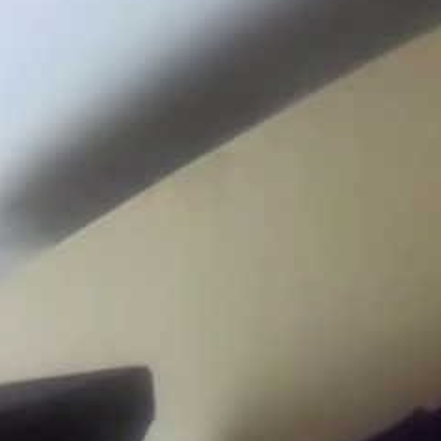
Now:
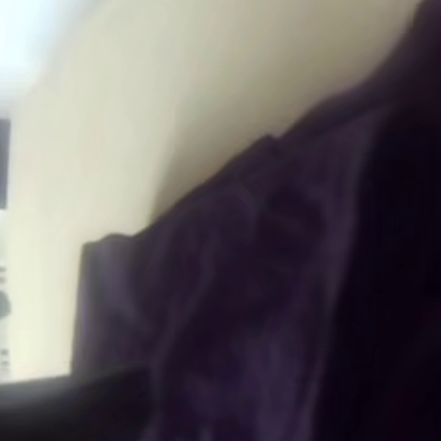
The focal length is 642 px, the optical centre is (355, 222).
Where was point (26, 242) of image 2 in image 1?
out of view
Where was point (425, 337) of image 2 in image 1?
out of view
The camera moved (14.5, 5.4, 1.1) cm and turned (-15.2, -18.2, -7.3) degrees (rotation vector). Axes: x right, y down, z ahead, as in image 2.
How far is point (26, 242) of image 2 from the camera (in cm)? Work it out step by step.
Same point in image 1: out of view, so can't triangulate
Estimated depth ≈ 68.1 cm
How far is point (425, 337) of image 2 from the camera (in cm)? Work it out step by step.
Same point in image 1: out of view, so can't triangulate
Estimated depth ≈ 14.3 cm
